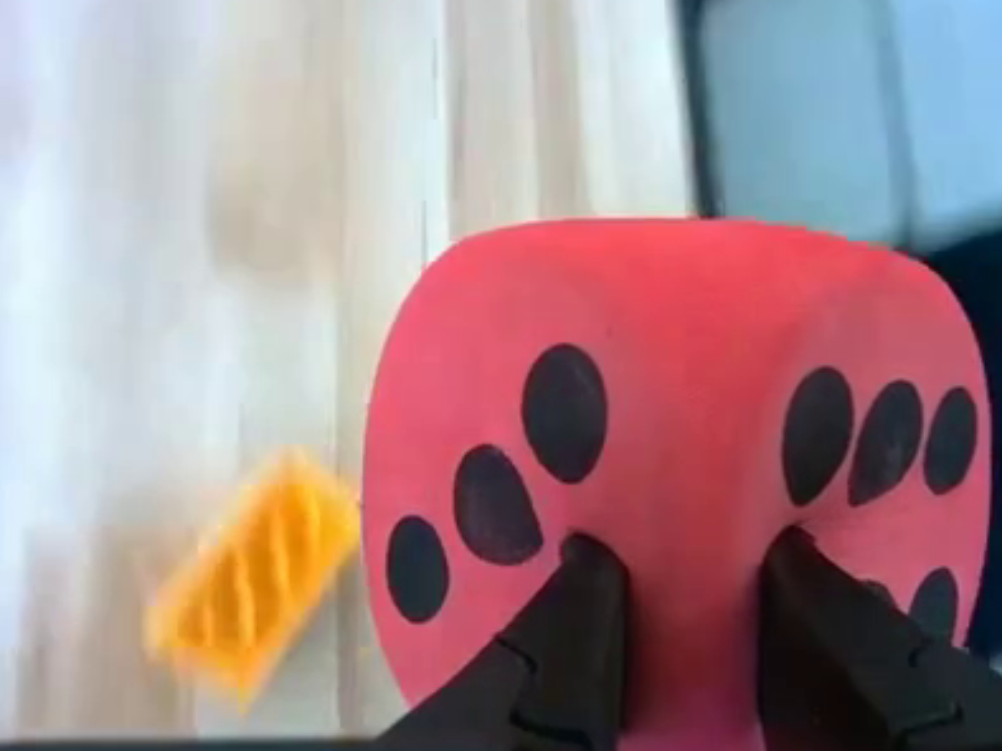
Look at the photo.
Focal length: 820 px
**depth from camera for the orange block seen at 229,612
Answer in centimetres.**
about 23.1 cm

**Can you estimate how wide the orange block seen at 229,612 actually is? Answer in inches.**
about 1.4 in

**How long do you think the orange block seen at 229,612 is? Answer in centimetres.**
about 6.6 cm

